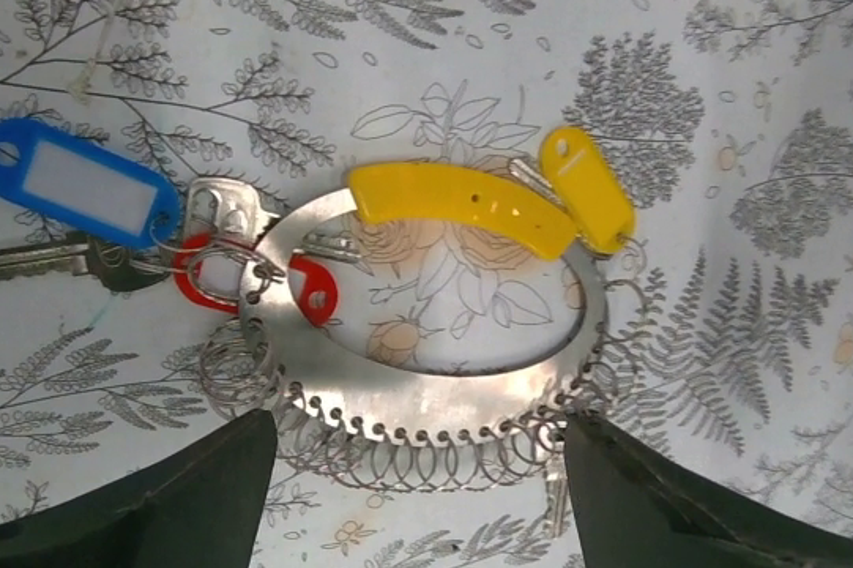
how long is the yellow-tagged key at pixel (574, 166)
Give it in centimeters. close to 4.8 cm
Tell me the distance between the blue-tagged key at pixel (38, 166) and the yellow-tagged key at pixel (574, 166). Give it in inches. Close to 6.3 in.
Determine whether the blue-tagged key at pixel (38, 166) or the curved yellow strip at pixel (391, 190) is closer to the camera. the blue-tagged key
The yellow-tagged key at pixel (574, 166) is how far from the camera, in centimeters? Roughly 21.0 cm from the viewpoint.
